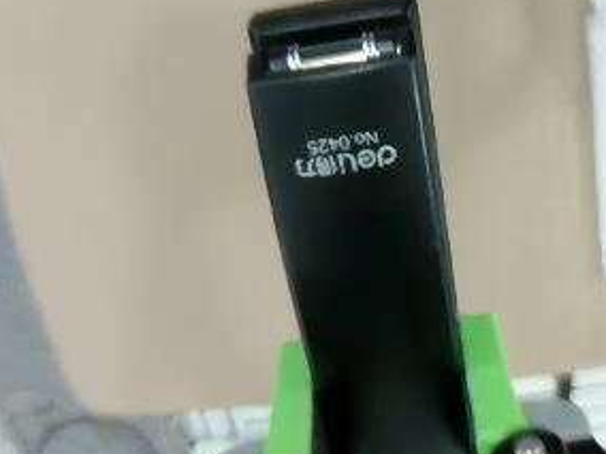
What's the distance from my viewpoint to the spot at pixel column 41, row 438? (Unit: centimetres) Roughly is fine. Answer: Around 185 centimetres.
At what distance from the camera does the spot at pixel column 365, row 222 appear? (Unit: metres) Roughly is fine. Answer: Around 0.12 metres.
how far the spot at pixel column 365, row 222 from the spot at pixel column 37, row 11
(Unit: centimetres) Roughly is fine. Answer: Around 46 centimetres.
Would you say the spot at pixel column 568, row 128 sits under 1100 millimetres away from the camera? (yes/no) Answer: Yes.
